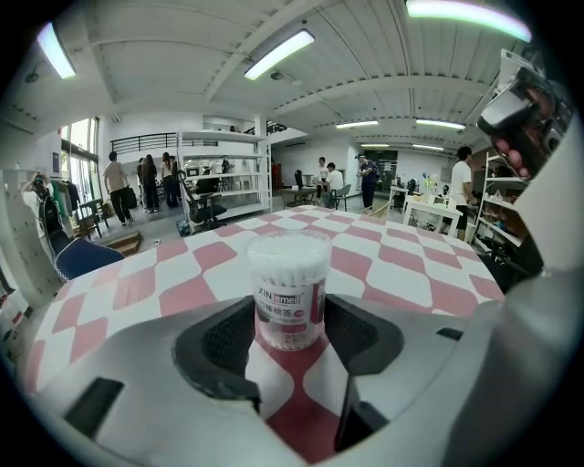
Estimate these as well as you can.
- estimated depth of point (391, 226): 0.35 m.
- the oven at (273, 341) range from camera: Not in the image.
- foreground pick, the container at (288, 288) vs point (282, 115): The container at (288, 288).
- the cloth at (392, 260) distance from lens: 0.20 m.
